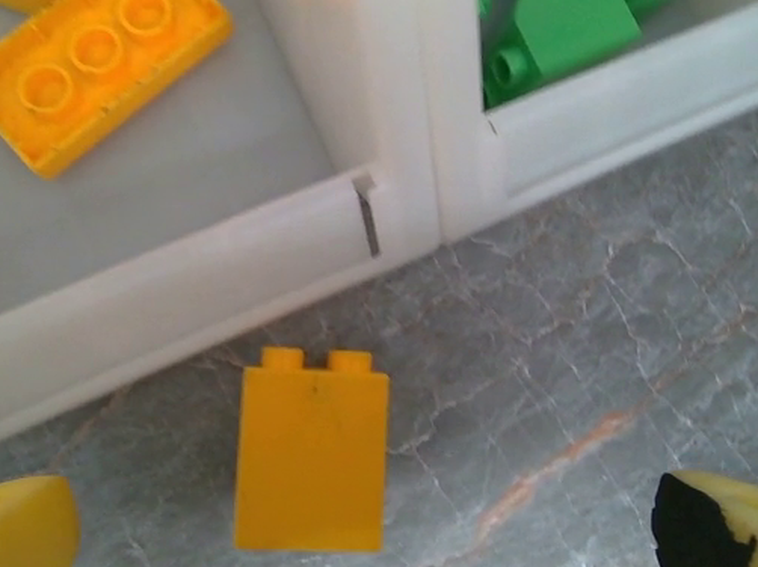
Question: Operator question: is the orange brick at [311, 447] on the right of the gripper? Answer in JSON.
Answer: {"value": false}

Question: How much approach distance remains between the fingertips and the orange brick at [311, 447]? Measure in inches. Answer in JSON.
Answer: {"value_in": 1.2}

